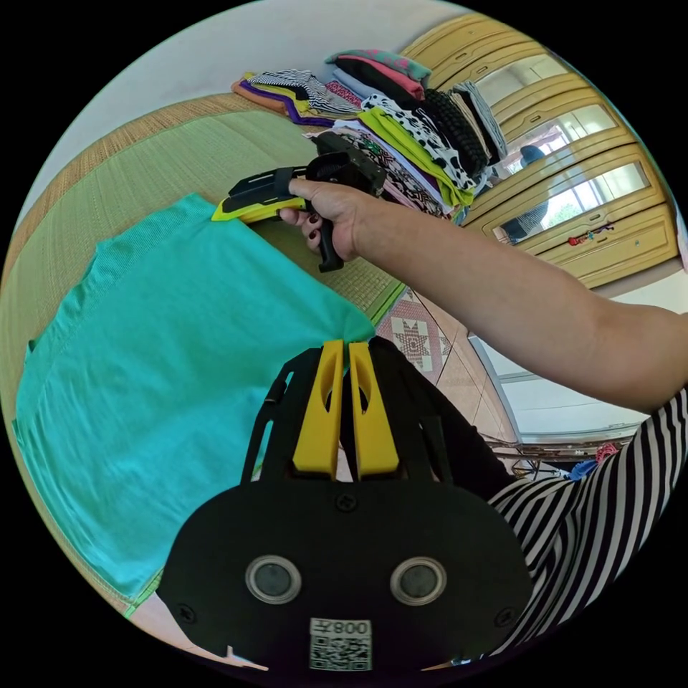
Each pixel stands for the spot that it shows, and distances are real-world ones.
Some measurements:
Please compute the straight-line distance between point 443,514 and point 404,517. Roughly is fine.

Around 1cm

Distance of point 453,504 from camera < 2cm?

No

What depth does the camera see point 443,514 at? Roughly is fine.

Around 4cm

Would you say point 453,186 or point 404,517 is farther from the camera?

Point 453,186

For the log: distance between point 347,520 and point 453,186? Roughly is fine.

Around 103cm

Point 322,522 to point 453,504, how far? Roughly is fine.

Around 4cm

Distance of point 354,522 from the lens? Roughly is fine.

Around 4cm

